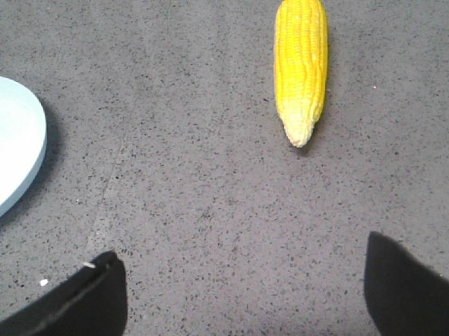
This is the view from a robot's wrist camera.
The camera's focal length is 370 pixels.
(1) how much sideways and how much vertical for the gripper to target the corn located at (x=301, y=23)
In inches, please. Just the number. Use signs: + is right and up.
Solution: [2.0, 3.1]
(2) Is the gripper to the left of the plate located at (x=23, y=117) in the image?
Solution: nope
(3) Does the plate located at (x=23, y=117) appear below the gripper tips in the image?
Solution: nope
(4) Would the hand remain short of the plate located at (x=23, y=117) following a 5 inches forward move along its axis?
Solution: yep
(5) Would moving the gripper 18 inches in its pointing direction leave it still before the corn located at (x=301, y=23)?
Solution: nope
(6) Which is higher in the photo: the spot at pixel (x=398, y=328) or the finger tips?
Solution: the finger tips
